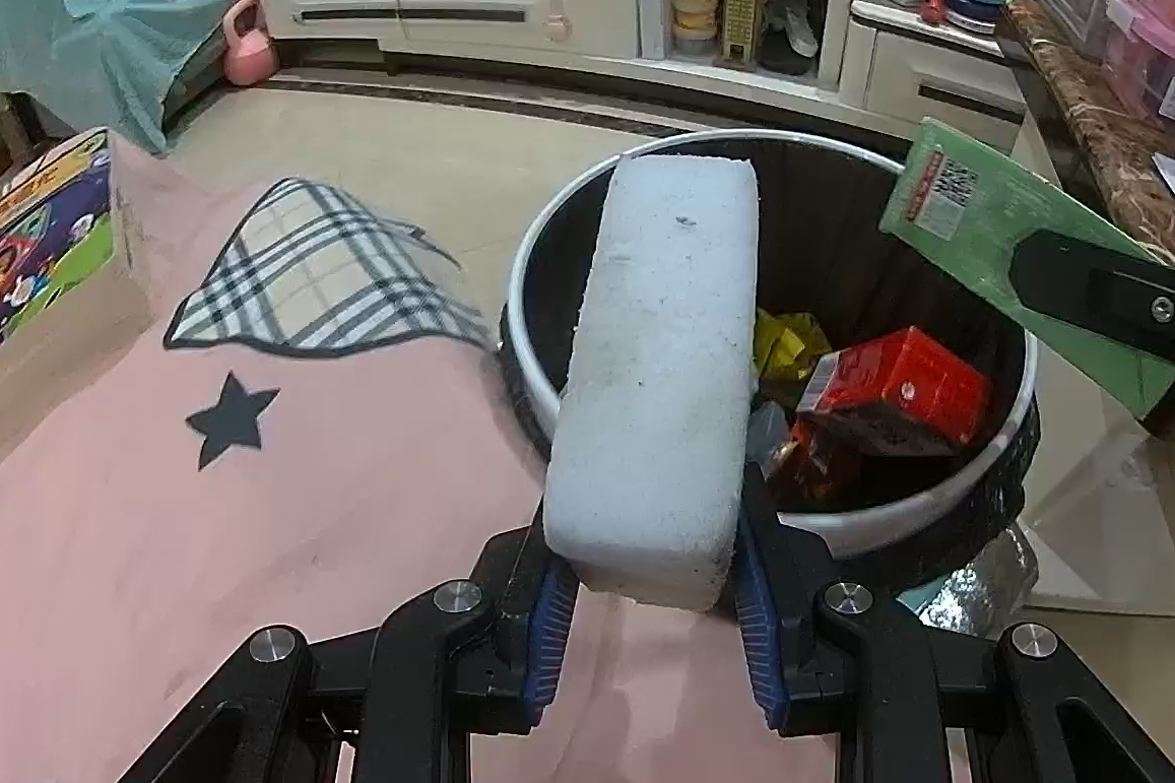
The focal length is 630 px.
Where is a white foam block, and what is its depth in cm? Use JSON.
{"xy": [642, 482], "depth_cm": 8.6}
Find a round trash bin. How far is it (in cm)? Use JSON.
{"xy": [913, 519], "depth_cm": 16.9}
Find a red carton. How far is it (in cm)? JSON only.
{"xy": [896, 395], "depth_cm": 21.8}
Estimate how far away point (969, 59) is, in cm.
92.6
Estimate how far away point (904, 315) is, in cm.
29.9
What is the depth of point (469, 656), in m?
0.071
